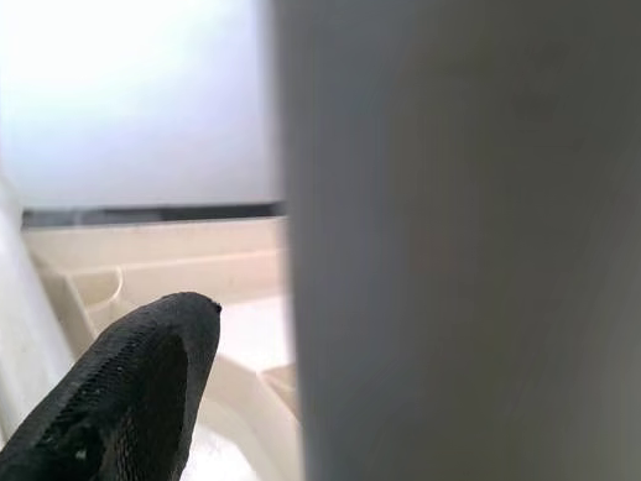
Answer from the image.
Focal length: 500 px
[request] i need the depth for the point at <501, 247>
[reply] Approx. 2.3 inches.
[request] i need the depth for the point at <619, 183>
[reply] Approx. 2.2 inches.
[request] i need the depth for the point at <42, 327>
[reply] Approx. 9.4 inches.
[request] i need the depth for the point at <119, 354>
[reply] Approx. 2.8 inches.
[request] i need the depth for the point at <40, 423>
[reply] Approx. 2.4 inches.
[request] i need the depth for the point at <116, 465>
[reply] Approx. 2.5 inches.
